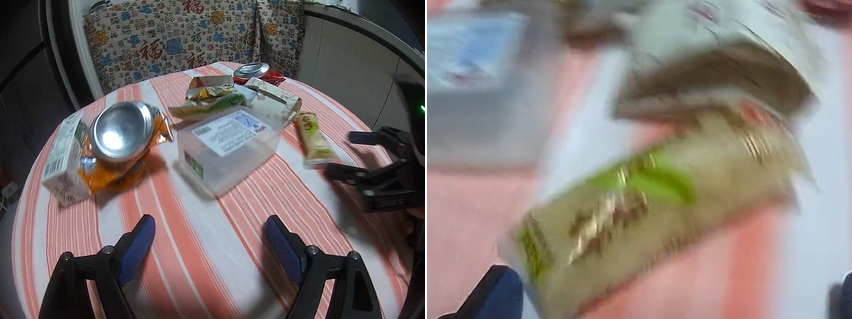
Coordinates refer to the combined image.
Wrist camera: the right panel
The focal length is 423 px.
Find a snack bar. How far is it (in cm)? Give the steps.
Location: (657, 211)
Edges: (624, 157), (681, 252)
Size in pixels = √((681 − 624)² + (252 − 157)²) = 111 px
Real size ≈ 3.1 cm
Depth = focal length × real size / size in pixels = 423 × 3.1 / 111 = 11.8 cm
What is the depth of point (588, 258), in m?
0.105
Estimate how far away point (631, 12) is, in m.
0.160
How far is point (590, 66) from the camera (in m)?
0.167
